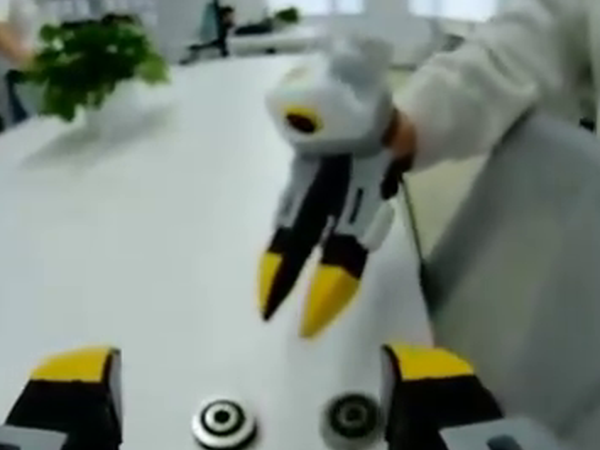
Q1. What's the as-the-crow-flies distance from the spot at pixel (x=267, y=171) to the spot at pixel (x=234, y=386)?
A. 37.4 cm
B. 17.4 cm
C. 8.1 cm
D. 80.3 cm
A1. A

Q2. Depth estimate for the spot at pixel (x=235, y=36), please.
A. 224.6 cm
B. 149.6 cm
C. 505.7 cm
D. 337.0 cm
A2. D

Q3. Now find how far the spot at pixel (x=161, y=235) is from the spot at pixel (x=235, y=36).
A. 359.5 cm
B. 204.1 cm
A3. A

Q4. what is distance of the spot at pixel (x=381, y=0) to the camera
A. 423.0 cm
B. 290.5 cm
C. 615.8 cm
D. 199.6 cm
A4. A

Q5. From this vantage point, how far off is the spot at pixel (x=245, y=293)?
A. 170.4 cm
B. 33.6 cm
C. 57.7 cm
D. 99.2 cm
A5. B

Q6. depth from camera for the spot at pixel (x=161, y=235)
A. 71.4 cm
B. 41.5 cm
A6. B

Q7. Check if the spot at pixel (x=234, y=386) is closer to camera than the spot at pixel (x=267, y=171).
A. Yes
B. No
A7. A

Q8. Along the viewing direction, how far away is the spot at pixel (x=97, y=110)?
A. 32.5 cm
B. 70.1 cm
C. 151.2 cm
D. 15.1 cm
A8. B

